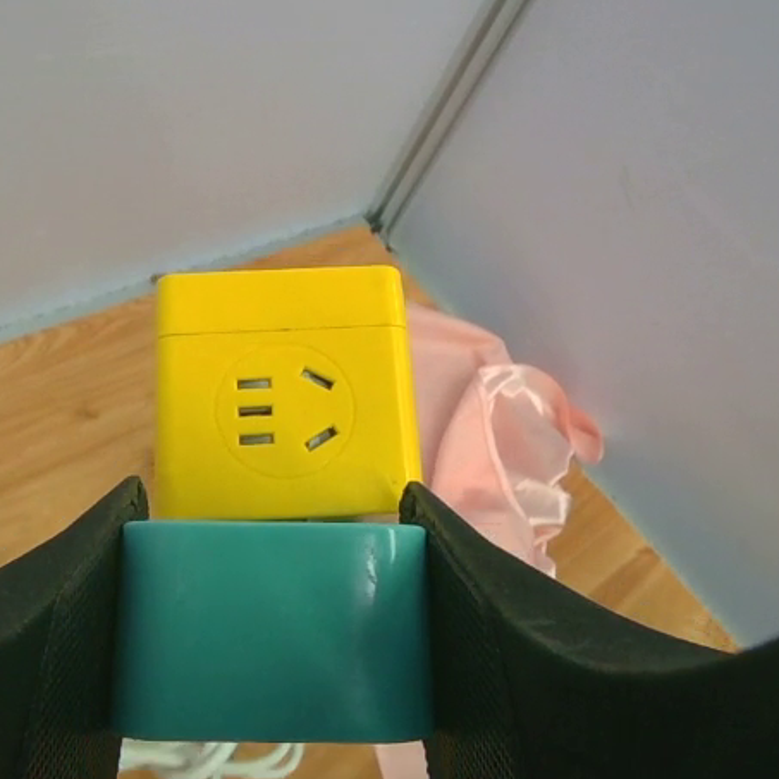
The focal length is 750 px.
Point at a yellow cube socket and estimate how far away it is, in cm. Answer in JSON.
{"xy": [282, 394], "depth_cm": 15.0}
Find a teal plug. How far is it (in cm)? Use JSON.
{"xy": [272, 645], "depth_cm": 10.4}
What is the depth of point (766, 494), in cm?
66.4
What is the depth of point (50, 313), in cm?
62.8
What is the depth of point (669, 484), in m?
0.733
